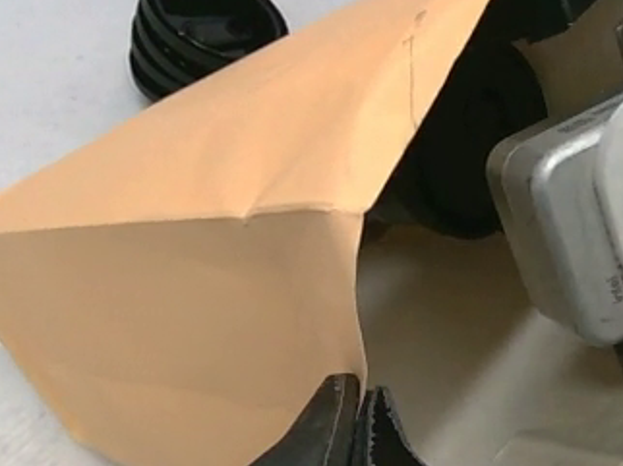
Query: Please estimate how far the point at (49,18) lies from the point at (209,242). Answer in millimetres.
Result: They're about 457 millimetres apart.
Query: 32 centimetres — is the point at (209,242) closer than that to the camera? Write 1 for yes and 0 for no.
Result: 1
